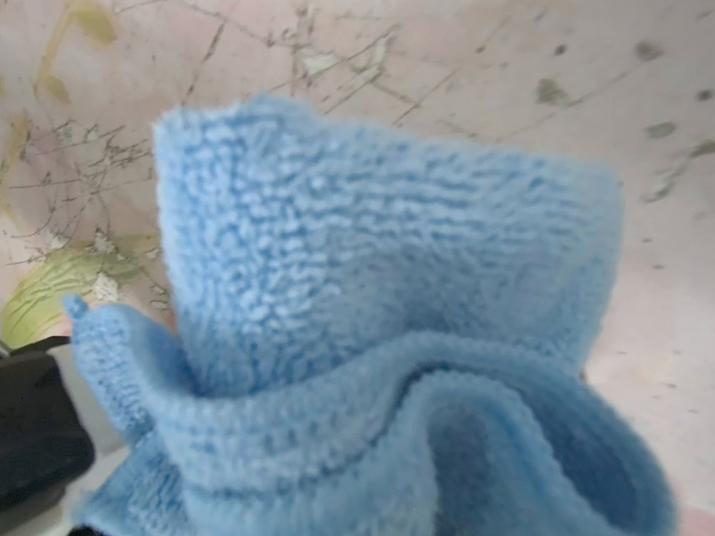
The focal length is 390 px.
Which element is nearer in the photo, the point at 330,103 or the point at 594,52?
the point at 594,52

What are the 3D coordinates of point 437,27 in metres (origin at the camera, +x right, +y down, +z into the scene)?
(0.026, -0.074, 0.139)

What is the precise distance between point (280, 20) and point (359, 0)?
3.3cm

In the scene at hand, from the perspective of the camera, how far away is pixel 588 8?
12.4cm

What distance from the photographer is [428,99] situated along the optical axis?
0.480 feet

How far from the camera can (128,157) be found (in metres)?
0.210

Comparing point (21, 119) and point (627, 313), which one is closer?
point (627, 313)

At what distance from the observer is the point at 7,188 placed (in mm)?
264

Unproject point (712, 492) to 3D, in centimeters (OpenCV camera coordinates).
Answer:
(12.6, 7.5, 14.6)

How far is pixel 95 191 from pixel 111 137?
0.038 meters

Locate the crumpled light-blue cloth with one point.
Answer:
(380,312)

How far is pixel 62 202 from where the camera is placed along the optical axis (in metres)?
0.243

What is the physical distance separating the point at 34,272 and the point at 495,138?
327 millimetres

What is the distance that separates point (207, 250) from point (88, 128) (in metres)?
0.222

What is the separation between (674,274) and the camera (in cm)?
13.3

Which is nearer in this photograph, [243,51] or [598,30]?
[598,30]

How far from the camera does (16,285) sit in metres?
0.296

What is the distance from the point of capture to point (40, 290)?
11.19 inches
